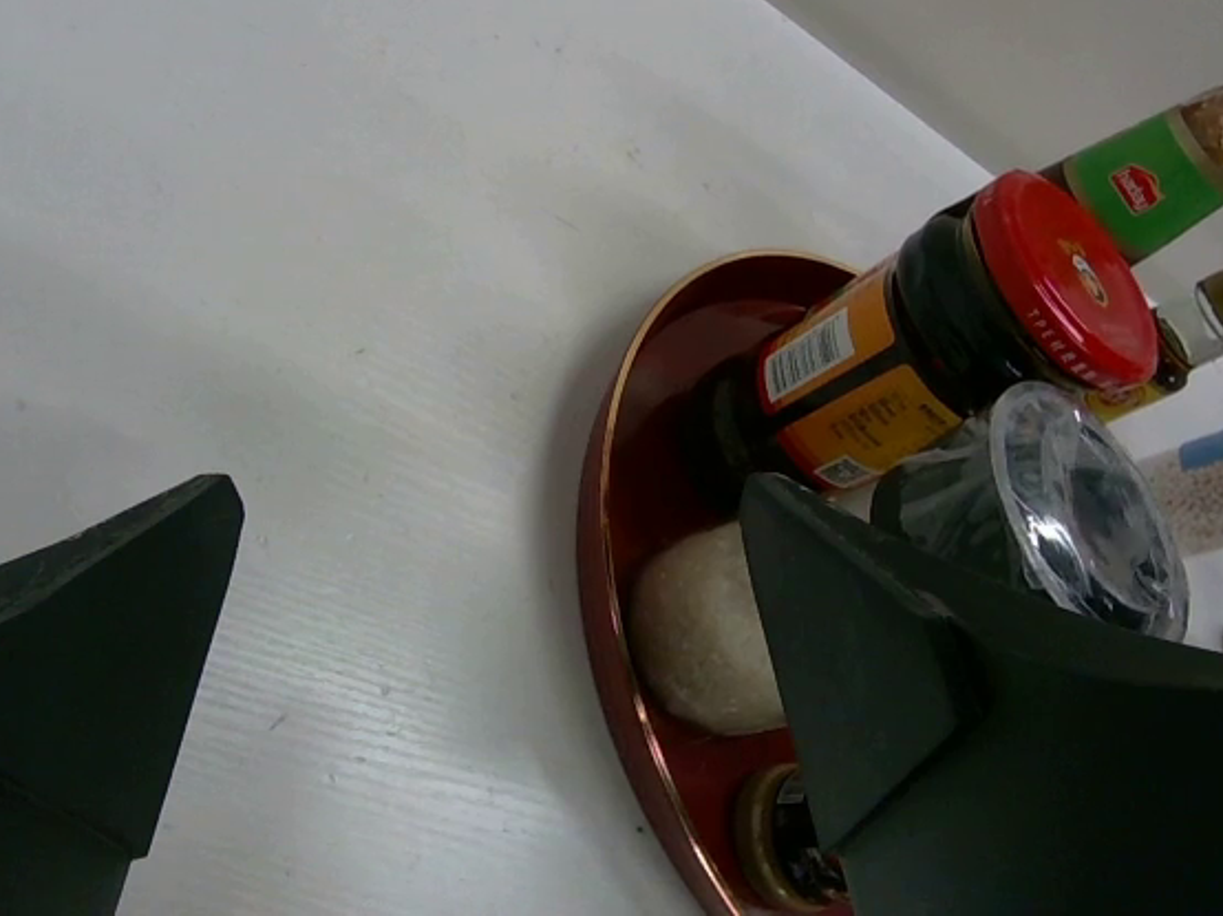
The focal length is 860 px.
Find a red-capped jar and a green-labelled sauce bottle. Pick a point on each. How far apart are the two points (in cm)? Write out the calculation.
Red-capped jar: pixel (1003, 292), depth ≈ 21.4 cm
Green-labelled sauce bottle: pixel (1160, 175), depth ≈ 25.8 cm
Difference in the image plane ≈ 8.4 cm
Depth difference = 25.8 - 21.4 = 4.4 cm
Distance = √(difference in the image plane² + depth difference²) = √(8.4² + 4.4²) = 9.5 cm
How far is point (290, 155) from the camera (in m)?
0.285
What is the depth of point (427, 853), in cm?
21.4
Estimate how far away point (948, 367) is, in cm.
23.1
